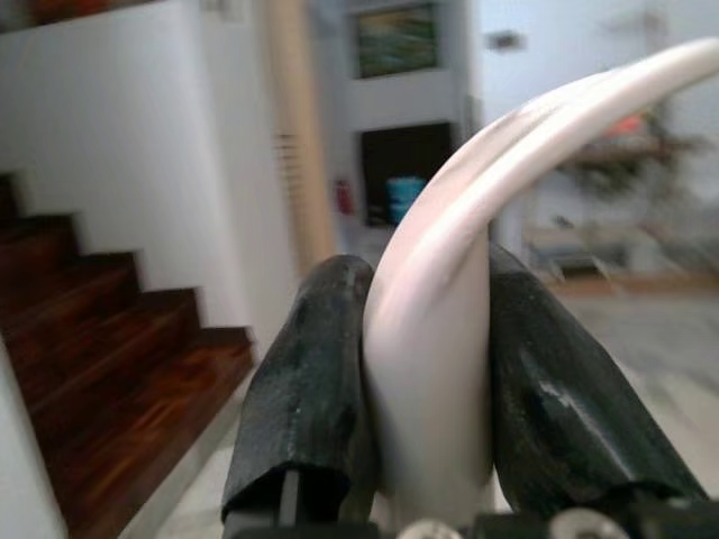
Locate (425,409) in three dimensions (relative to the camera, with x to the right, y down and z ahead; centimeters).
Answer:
(0.9, 2.1, 6.5)

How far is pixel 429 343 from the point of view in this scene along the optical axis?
6.2cm

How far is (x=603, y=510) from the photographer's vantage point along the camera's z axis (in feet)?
0.28

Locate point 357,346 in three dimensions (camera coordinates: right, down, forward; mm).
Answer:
(0, 12, 68)

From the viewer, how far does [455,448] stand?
6.6 cm

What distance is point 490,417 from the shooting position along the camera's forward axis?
6.6 cm

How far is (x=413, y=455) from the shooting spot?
0.219ft

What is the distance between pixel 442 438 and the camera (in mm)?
65

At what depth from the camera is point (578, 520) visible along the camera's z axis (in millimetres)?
89

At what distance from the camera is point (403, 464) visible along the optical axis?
0.222 feet

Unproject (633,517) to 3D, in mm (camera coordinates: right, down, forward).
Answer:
(50, 46, 83)

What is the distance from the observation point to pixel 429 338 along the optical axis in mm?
62

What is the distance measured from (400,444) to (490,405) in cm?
1.4
